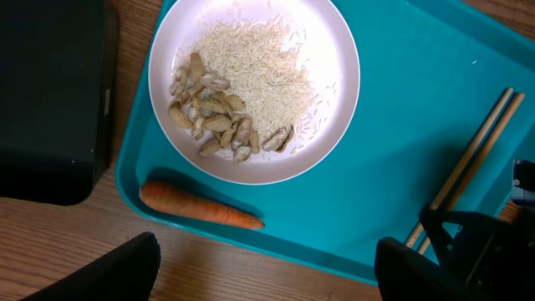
Measure how far the plate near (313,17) sits above or below the gripper's centerline in the wrist view.
Roughly 7.3 cm up.

Does the plate lie on the left-hand or right-hand side of the gripper?
My answer: right.

Sideways adjustment for the carrot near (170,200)?
My estimate is 9.3 cm left.

what's the forward distance to the carrot from the fingertips along the gripper's axis
About 14.0 cm along the axis.

